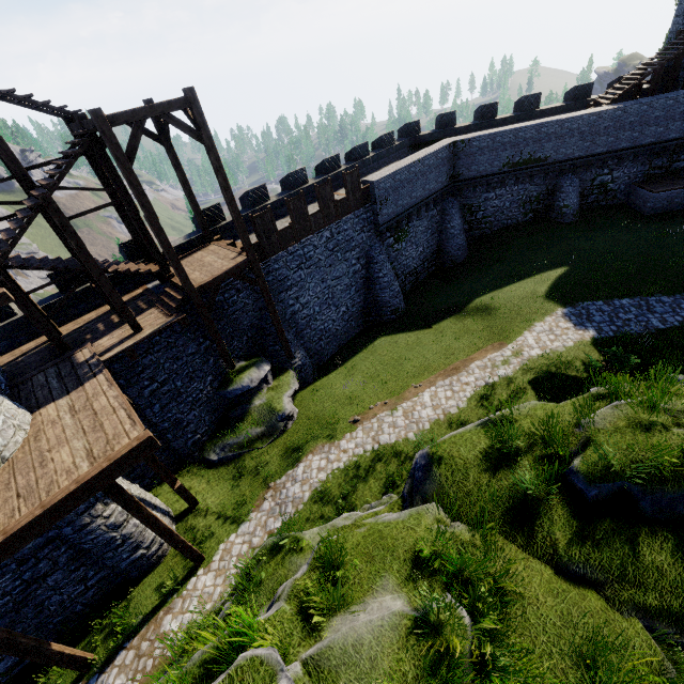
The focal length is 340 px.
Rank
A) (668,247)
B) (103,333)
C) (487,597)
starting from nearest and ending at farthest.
1. (487,597)
2. (103,333)
3. (668,247)

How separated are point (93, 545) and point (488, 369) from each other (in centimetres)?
1609

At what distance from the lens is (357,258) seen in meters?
21.2

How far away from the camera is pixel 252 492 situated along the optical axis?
46.2 ft

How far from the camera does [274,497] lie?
13305 mm

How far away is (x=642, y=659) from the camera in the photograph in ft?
16.7

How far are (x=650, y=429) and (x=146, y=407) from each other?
50.5ft

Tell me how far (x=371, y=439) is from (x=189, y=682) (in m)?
9.41

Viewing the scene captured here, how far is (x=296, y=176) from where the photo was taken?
20484 millimetres

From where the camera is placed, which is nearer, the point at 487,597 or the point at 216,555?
the point at 487,597

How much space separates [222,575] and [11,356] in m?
11.8

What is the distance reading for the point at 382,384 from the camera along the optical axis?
17297 millimetres

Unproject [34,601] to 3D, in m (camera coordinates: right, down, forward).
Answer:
(-9.02, 7.61, 10.04)

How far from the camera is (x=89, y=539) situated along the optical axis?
33.8 feet

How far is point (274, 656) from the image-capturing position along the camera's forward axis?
3.74m

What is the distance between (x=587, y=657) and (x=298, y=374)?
15491mm

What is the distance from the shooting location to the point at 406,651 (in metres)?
4.82

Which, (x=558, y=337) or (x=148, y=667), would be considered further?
(x=558, y=337)

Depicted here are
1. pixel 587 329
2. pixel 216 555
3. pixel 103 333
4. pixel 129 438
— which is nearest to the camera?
pixel 129 438

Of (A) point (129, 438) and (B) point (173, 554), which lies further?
(B) point (173, 554)

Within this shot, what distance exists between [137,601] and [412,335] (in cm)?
1776

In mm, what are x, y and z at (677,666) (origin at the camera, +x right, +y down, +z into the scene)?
(4960, 4801, 5062)

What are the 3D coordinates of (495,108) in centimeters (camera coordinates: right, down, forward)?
(1135, -1728, 2531)
